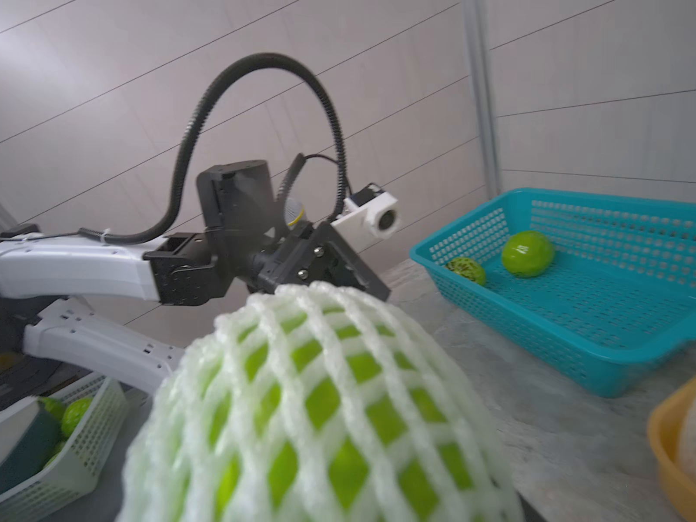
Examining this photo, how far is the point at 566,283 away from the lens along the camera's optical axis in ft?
1.667

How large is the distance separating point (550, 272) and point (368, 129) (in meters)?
0.459

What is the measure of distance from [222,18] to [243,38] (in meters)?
0.046

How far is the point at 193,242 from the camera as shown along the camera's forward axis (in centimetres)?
30.4

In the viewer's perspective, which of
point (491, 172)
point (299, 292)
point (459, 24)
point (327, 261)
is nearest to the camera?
point (299, 292)

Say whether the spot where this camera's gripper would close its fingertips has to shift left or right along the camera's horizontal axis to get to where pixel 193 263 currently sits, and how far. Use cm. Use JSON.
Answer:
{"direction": "left", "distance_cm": 15.3}

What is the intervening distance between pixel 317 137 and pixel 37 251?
1.746 ft

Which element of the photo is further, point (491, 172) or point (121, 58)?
point (491, 172)

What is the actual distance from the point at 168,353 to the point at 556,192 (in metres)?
0.671

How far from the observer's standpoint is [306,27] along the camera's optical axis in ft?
1.990

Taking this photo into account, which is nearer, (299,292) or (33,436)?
(299,292)

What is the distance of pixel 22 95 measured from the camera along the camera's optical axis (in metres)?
0.494

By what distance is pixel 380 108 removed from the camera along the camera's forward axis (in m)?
0.695

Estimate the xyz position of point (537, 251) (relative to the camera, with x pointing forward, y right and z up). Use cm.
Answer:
(51.1, 30.9, 1.2)

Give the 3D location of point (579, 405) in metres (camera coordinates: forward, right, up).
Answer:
(0.353, 0.265, -0.156)

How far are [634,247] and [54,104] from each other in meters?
0.987

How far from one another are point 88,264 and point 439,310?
52.7 centimetres

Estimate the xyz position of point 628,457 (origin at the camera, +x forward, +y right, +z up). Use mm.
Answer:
(300, 273, -179)

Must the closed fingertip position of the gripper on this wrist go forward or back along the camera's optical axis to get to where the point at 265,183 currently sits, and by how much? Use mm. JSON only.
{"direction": "forward", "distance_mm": 209}

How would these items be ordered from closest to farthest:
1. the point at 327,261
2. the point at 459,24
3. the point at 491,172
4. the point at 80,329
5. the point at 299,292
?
the point at 299,292 → the point at 327,261 → the point at 80,329 → the point at 459,24 → the point at 491,172

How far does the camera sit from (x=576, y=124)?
0.604 m

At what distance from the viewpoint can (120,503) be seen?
1.427 ft

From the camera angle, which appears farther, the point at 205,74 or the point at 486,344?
the point at 205,74

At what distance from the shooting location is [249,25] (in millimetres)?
578

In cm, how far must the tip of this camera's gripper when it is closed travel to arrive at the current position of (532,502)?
32.3

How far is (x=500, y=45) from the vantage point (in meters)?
0.671

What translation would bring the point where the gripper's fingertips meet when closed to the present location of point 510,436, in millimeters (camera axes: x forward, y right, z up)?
(256, 196, -135)
